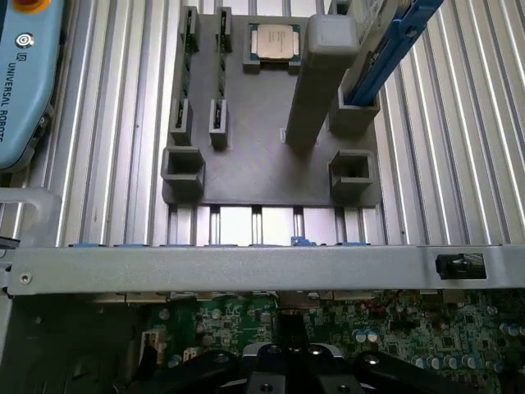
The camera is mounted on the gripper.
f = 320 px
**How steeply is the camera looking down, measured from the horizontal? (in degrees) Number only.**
73

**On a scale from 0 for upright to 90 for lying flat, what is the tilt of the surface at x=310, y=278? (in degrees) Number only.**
87

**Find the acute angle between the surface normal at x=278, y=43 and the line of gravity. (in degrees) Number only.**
6

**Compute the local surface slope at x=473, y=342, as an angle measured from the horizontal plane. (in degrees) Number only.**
0

